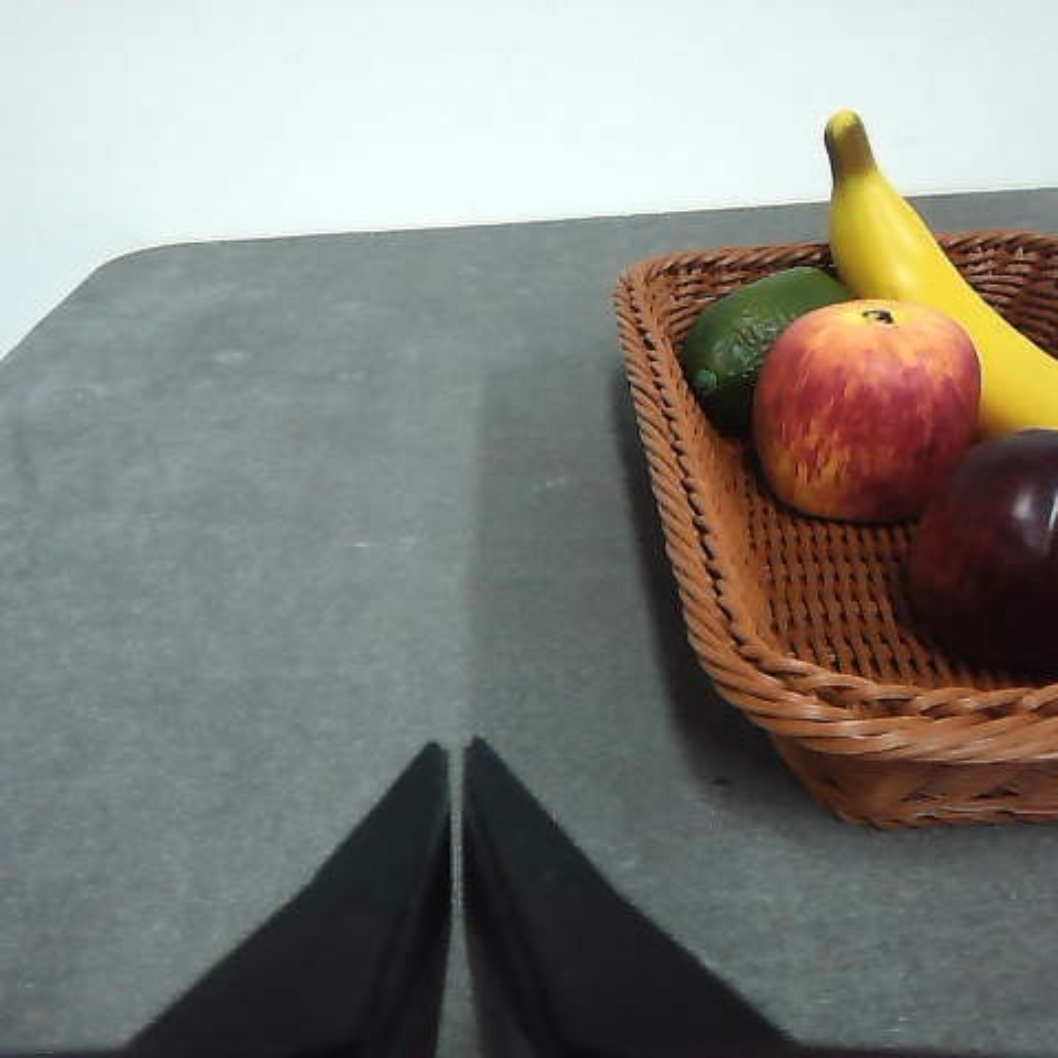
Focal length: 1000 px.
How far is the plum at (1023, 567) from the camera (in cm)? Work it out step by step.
Real size ~ 6.4 cm
Edges: (1023, 430), (1023, 673)
Size in pixels = 673 - 430 = 243 px
Depth = focal length * real size / size in pixels = 1000 * 6.4 / 243 = 26.3 cm
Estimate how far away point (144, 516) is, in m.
0.40
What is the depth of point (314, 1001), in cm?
7.2
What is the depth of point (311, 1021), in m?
0.07
